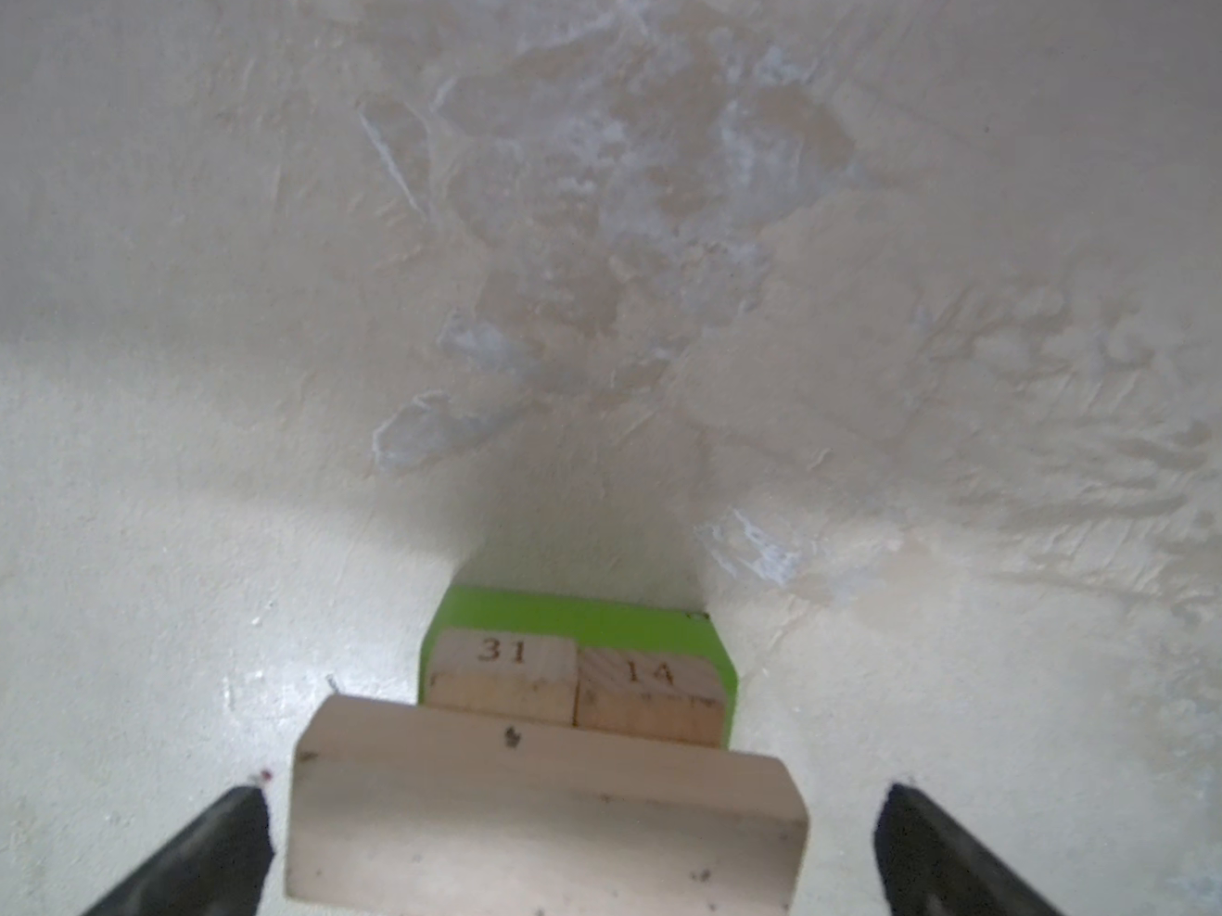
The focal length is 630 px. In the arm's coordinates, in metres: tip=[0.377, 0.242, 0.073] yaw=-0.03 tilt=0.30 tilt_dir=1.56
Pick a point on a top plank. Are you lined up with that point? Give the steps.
Top plank: at (541, 829)
Where the gripper would land: (568, 834)
Error right in the image ≈ -0.004 m
Error up in the image ≈ 0.003 m
Image right, in the arm's axes = (cos(yaw), sin(yaw)) = (cos(-0.03), sin(-0.03)) = (1.000, -0.030)
Image up, in the arm's axes = (-sin(yaw), cos(yaw)) = (0.030, 1.000)
Move = error right × image right + error up × image up = -0.004 × (1.000, -0.030) + 0.003 × (0.030, 1.000) = (-0.004, 0.003) m
Goal = tip + move = (0.377, 0.242) + (-0.004, 0.003) = (0.373, 0.245) m
Distance to move = √((-0.004)² + 0.003²) = 0.005 m
Lined up (within 0.02 m)? 0.005 < 0.02, so yes
